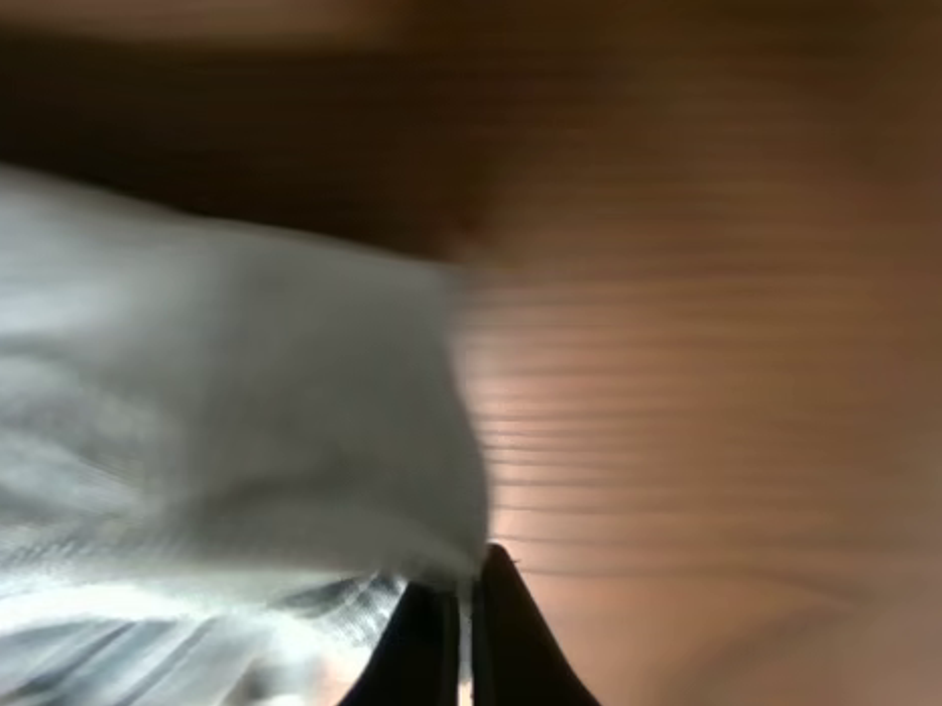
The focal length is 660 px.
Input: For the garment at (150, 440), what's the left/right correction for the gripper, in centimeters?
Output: Something like 6.2 centimeters left.
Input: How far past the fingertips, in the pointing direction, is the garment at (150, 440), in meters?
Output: About 0.039 meters along the axis.
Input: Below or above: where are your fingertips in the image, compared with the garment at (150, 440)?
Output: The fingertips appear below the garment at (150, 440) in the image.
